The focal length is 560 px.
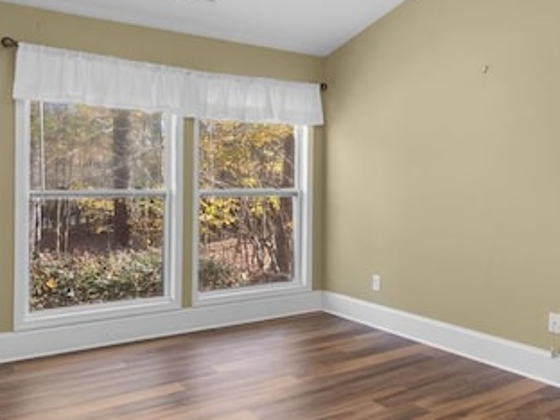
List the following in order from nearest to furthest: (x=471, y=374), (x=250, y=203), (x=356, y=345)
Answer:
(x=471, y=374) < (x=356, y=345) < (x=250, y=203)

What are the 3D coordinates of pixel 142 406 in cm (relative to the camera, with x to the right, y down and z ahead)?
(-73, 105, 314)

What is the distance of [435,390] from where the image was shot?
331 cm

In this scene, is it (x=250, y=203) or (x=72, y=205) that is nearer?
(x=72, y=205)

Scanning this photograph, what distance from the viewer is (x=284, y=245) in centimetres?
525

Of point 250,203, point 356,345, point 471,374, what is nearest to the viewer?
point 471,374

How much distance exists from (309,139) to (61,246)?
229 cm

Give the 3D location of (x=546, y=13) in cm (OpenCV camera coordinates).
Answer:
(166, -122, 333)

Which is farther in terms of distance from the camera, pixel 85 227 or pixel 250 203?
pixel 250 203

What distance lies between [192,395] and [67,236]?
1644 millimetres

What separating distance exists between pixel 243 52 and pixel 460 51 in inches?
72.7

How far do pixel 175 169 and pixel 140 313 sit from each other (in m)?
1.13

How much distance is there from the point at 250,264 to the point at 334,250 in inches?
31.2

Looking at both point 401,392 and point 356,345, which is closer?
point 401,392

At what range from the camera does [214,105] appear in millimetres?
4604

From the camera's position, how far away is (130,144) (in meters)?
4.40

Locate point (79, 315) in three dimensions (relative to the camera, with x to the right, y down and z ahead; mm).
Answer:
(-1424, 748, 4209)

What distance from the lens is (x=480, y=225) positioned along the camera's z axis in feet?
12.5

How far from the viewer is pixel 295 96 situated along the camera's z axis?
16.4 ft

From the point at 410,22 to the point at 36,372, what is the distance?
11.8 ft

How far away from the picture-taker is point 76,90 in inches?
158

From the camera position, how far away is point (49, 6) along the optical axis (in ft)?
13.0

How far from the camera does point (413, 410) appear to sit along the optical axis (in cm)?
303
